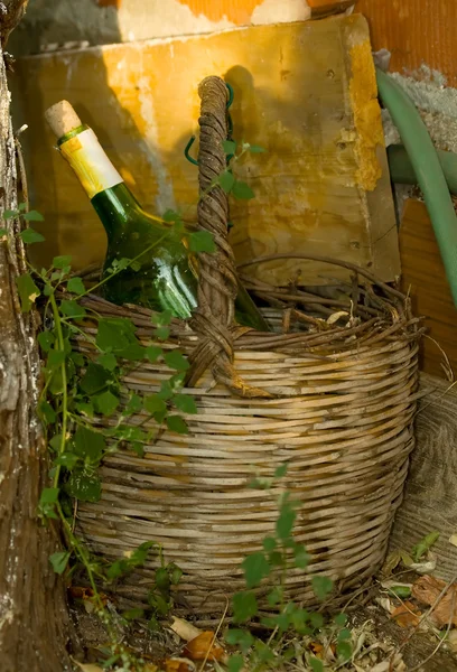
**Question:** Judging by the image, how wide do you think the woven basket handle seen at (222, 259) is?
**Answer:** 23 mm

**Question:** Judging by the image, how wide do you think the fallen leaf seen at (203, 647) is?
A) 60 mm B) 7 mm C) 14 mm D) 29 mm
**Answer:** D

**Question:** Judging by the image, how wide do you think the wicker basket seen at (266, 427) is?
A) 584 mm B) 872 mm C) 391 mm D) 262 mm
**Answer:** D

